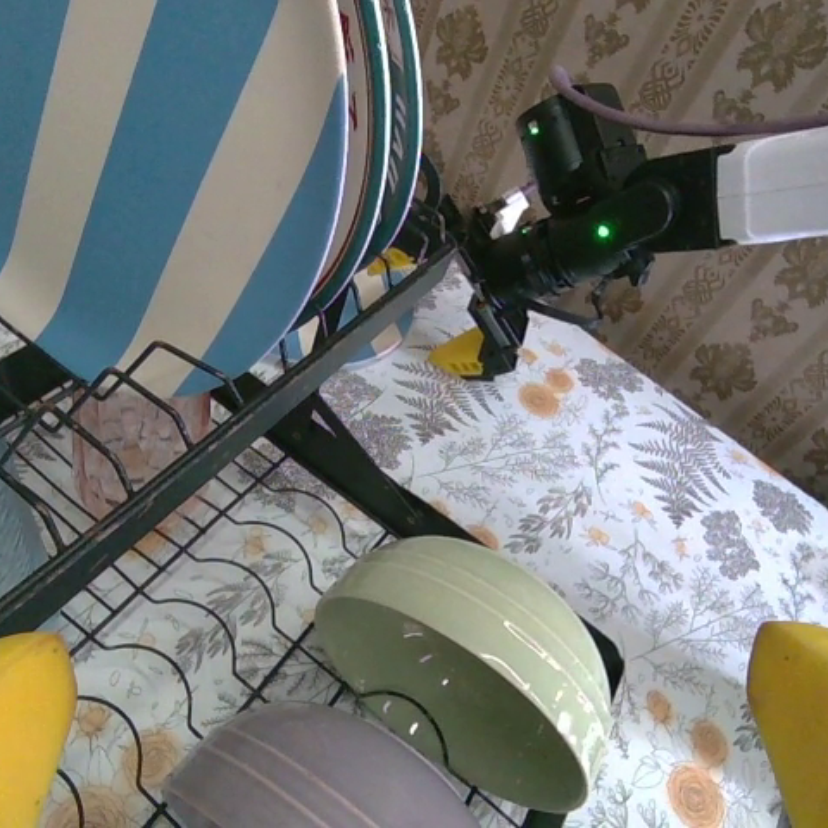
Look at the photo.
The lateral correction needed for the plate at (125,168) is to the left.
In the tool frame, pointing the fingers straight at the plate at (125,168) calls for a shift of 8.8 cm left and 5.0 cm up.
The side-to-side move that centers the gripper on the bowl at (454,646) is 2.2 cm right.
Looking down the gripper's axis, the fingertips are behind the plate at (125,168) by 15.6 cm.
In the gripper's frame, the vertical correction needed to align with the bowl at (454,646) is 13.2 cm down.
